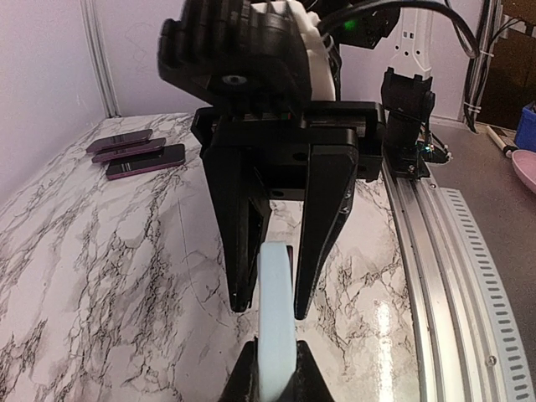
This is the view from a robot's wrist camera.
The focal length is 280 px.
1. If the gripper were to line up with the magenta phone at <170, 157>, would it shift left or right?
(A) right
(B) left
(B) left
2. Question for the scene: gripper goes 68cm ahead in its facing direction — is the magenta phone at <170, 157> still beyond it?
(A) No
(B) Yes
(A) No
